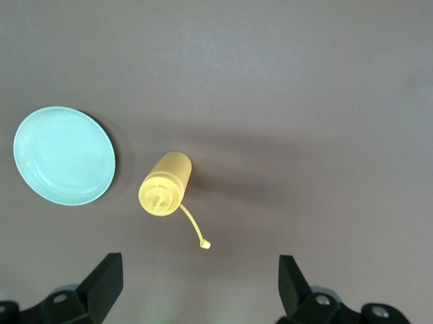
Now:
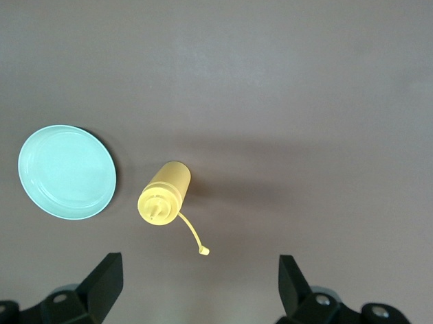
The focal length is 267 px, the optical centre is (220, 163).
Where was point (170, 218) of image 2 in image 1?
[172, 209]
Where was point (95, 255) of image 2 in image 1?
[89, 241]
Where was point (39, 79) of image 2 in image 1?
[39, 57]
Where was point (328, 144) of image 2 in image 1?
[332, 143]
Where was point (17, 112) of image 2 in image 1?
[14, 91]
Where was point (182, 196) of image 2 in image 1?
[184, 187]
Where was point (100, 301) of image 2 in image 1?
on the gripper
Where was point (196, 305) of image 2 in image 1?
[189, 296]
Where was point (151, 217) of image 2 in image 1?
[152, 208]
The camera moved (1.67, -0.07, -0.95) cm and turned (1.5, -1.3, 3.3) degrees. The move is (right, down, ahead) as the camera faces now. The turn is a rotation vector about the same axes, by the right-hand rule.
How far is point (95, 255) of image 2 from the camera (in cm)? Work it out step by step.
In image 1: (89, 241)
Lens distortion: small
With the camera's turn undone = (89, 241) rotated by (-1.5, 1.3, -3.3) degrees = (100, 255)
Shift in x = 100 − 95 = 5 px, too small to triangulate
Estimated depth ≈ 60.4 cm
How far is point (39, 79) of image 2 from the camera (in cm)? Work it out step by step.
In image 1: (39, 57)
Lens distortion: small
With the camera's turn undone = (39, 57) rotated by (-1.5, 1.3, -3.3) degrees = (44, 77)
Shift in x = 44 − 39 = 5 px, too small to triangulate
Estimated depth ≈ 51.5 cm
